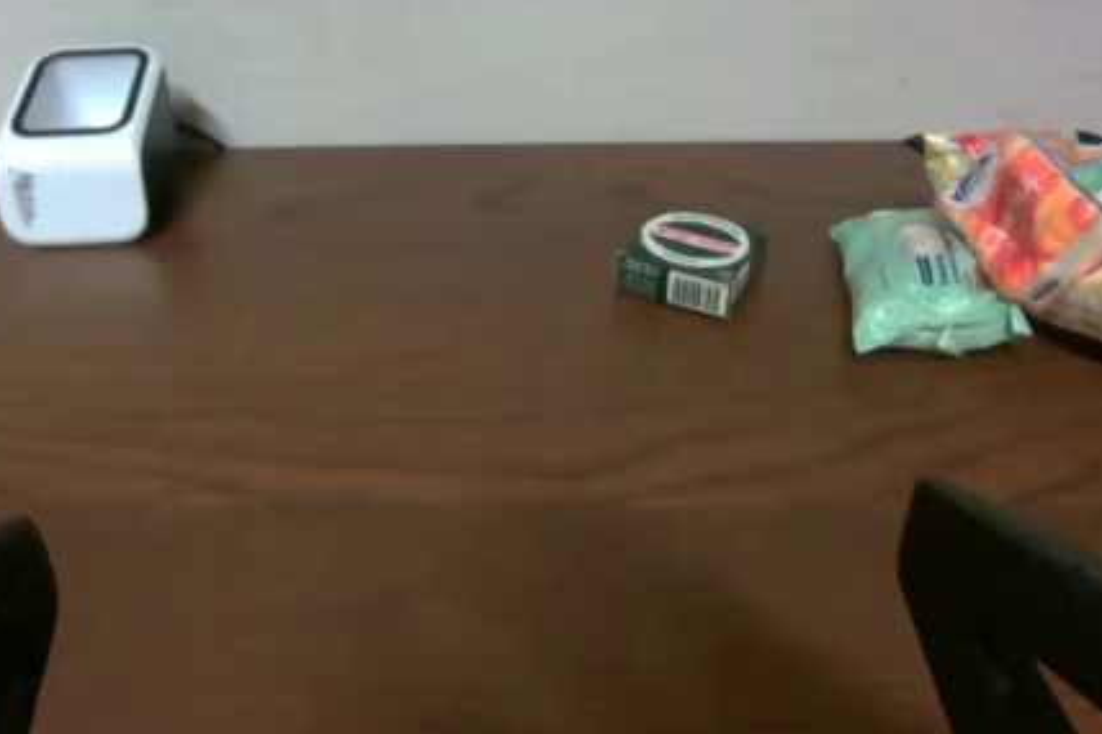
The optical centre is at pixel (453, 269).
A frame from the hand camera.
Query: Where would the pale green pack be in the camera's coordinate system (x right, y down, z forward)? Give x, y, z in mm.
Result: [222, 7, 387]
